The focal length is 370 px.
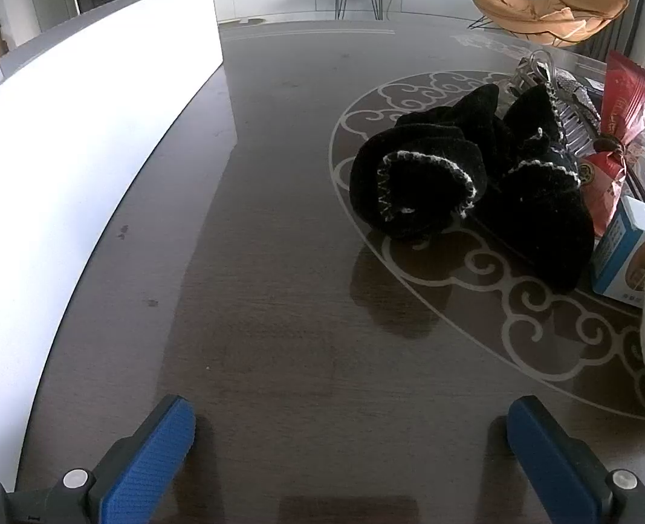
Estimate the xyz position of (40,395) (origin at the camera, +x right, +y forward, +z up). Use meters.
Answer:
(-0.123, 0.121, -0.053)

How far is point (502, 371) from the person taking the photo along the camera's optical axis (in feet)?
0.386

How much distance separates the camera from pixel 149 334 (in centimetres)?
13.7

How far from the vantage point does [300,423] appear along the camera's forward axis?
0.367 ft

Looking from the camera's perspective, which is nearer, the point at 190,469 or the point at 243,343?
the point at 190,469

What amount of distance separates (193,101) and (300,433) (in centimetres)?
26.8

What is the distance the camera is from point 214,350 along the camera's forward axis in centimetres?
13.1

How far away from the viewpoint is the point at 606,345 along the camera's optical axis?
0.119 meters

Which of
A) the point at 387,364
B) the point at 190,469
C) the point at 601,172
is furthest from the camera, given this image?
the point at 601,172

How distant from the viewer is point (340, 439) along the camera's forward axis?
0.354 ft

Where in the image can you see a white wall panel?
(25, 164)

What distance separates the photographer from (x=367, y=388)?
0.389 feet

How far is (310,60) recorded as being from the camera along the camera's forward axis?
12.81 inches

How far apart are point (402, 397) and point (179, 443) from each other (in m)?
0.073

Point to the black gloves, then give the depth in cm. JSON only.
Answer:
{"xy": [455, 176], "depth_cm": 11.1}

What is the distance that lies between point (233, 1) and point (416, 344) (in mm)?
2914

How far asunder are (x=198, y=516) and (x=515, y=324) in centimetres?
13.2

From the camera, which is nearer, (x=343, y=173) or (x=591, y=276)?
(x=591, y=276)

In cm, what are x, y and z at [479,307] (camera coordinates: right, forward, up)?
(6.1, 13.6, -1.7)
